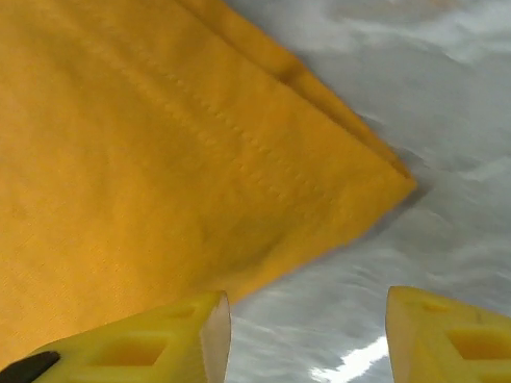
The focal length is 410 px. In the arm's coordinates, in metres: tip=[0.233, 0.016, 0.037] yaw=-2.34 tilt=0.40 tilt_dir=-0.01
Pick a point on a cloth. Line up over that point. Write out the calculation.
Cloth: pixel (160, 157)
Where the gripper would land: (329, 270)
Error right in the picture ≈ -0.048 m
Error up in the picture ≈ 0.031 m
Picture right, in the arm's axes = (cos(yaw), sin(yaw)) = (cos(-2.34), sin(-2.34)) = (-0.696, -0.718)
Picture up, in the arm's axes = (-sin(yaw), cos(yaw)) = (0.718, -0.696)
Move = error right × picture right + error up × picture up = -0.048 × (-0.696, -0.718) + 0.031 × (0.718, -0.696) = (0.056, 0.013) m
Goal = tip + move = (0.233, 0.016) + (0.056, 0.013) = (0.289, 0.029) m
Distance to move = √(0.056² + 0.013²) = 0.057 m
Already lined up (within 0.02 m)? 0.057 ≥ 0.02, so no
